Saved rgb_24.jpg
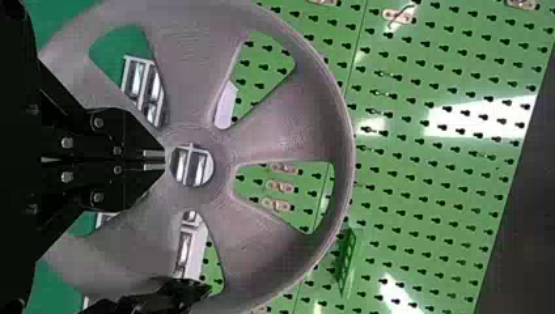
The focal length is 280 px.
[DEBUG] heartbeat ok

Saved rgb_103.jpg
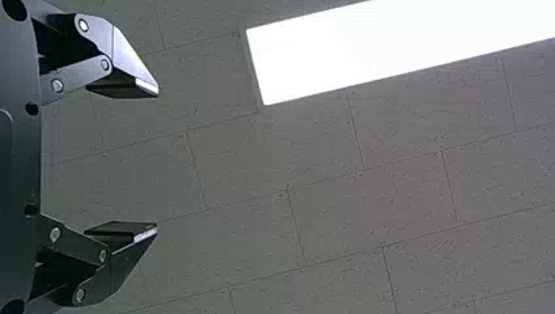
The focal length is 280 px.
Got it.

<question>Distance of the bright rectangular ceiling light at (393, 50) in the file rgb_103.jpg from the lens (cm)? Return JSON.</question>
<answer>{"answer_cm": 101.1}</answer>
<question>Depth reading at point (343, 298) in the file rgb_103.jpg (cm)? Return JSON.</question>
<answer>{"answer_cm": 104.9}</answer>
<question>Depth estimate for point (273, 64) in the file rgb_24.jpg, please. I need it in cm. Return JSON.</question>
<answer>{"answer_cm": 73.3}</answer>
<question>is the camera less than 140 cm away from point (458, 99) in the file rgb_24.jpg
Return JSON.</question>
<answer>{"answer": true}</answer>
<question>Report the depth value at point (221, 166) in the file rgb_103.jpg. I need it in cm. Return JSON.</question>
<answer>{"answer_cm": 101.3}</answer>
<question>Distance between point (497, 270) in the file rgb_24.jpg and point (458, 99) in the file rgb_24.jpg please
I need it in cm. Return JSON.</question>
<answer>{"answer_cm": 53.5}</answer>
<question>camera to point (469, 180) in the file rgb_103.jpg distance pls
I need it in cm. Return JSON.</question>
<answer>{"answer_cm": 104.5}</answer>
